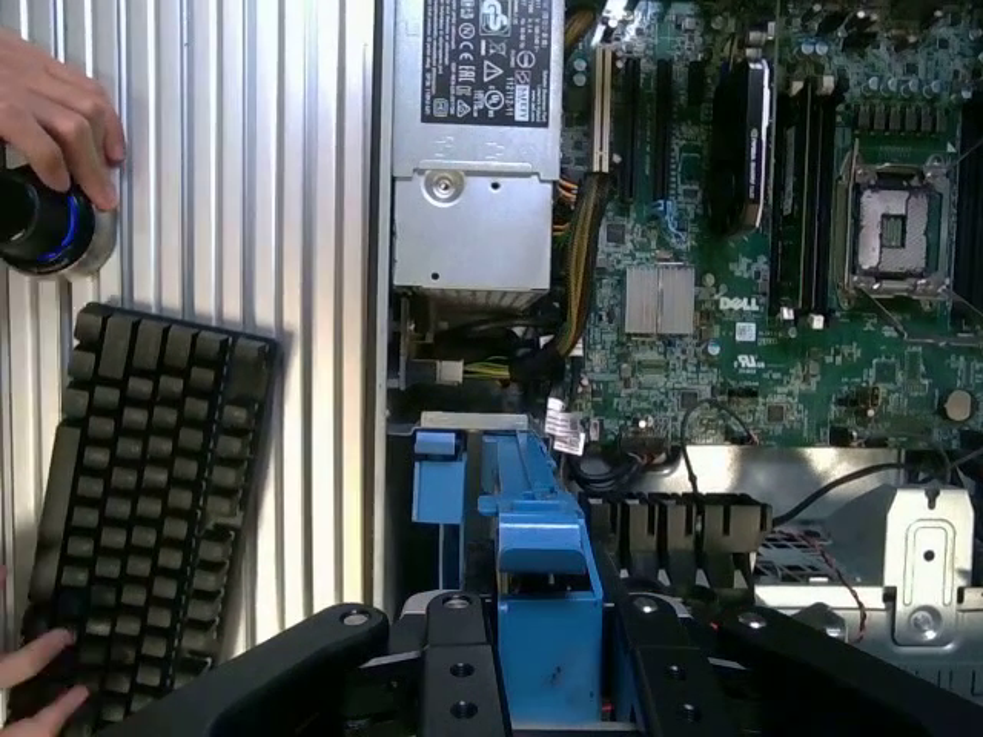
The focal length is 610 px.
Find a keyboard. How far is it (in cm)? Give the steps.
Location: (146, 492)
Edges: (42, 511), (238, 549)
Apparent size = sqrt((238 - 42)^2 + (549 - 511)^2) = 200 px
Physical size ≈ 12.1 cm
Depth = focal length * physical size / apparent size = 610 * 12.1 / 200 = 36.9 cm
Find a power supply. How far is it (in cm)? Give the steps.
Location: (469, 138)
Edges: (392, 153), (559, 153)
Apparent size = 559 - 392 = 167 px
Physical size ≈ 6.6 cm
Depth = focal length * physical size / apparent size = 610 * 6.6 / 167 = 24.1 cm
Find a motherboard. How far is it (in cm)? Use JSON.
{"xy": [736, 277], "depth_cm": 39.3}
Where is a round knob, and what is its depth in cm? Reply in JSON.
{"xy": [39, 231], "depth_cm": 35.5}
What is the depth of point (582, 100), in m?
0.379
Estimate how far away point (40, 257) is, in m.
0.368
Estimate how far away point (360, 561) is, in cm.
41.8
